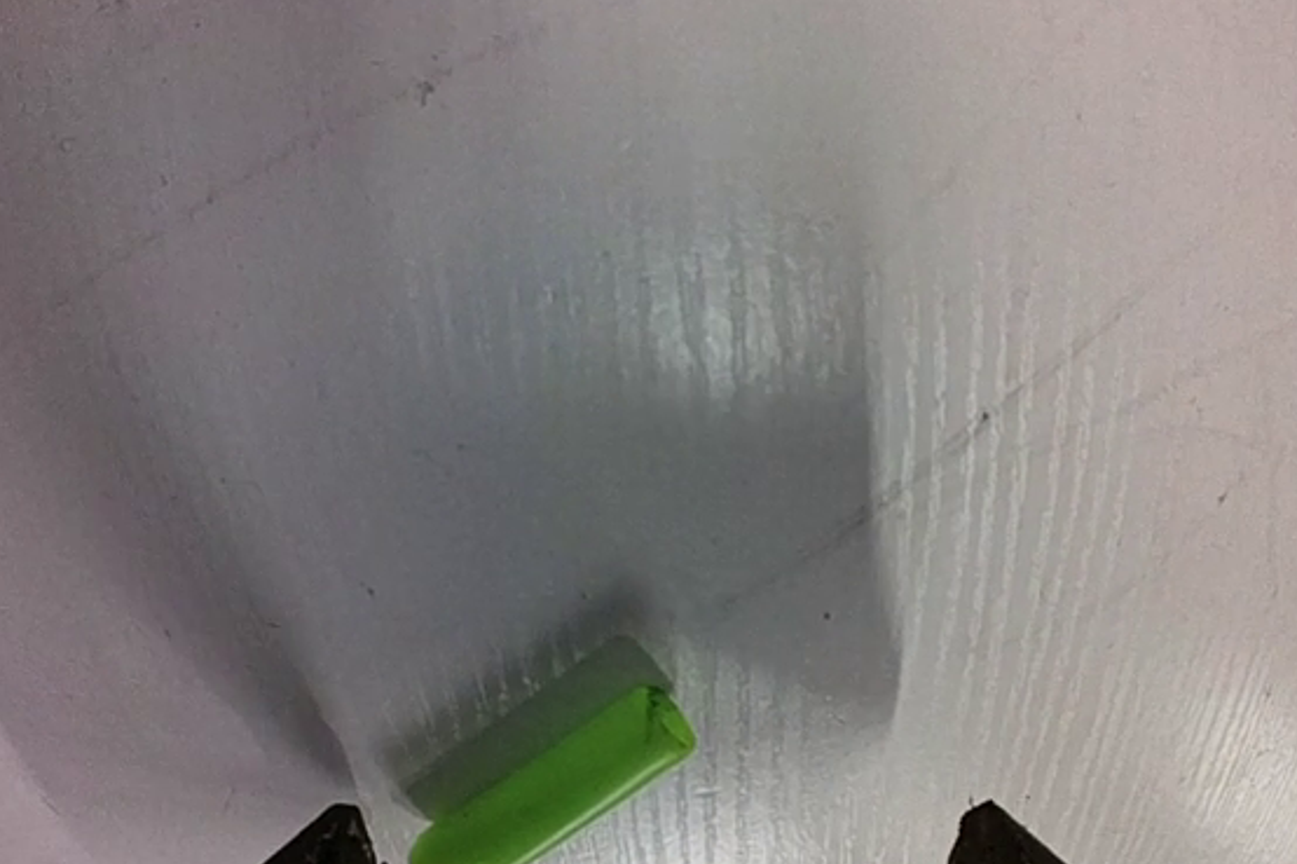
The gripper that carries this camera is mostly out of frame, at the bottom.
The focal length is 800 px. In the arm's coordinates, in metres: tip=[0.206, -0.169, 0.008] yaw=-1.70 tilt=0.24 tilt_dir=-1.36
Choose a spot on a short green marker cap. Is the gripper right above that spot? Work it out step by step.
Short green marker cap: at (551, 792)
Going straight down, the gripper lands at: (652, 774)
Error right in the picture ≈ -0.015 m
Error up in the picture ≈ 0.006 m (as if seen from straight overhead; perspective puts the point's pixel below the landing spot)
Picture right, in the arm's axes = (cos(yaw), sin(yaw)) = (cos(-1.70), sin(-1.70)) = (-0.129, -0.992)
Picture up, in the arm's axes = (-sin(yaw), cos(yaw)) = (0.992, -0.129)
Move = error right × picture right + error up × picture up = -0.015 × (-0.129, -0.992) + 0.006 × (0.992, -0.129) = (0.008, 0.014) m
New position = tip + move = (0.206, -0.169) + (0.008, 0.014) = (0.214, -0.155) m
Distance to move = √(0.008² + 0.014²) = 0.016 m
Lined up (within 0.02 m)? 0.016 < 0.02, so yes
